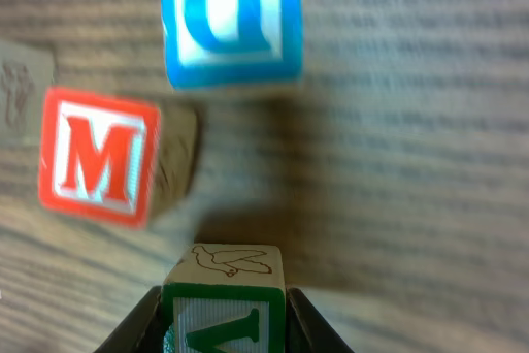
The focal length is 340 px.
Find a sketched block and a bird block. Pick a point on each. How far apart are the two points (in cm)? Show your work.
Sketched block: pixel (118, 140), depth ≈ 7.8 cm
Bird block: pixel (223, 299), depth ≈ 7.6 cm
Offset in the image plane ≈ 4.4 cm
Depth offset = 7.8 - 7.6 = 0.2 cm
Distance = √(offset in the image plane² + depth offset²) = √(4.4² + 0.2²) = 4.4 cm
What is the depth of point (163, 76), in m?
0.104
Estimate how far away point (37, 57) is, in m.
0.103
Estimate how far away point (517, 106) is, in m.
0.087
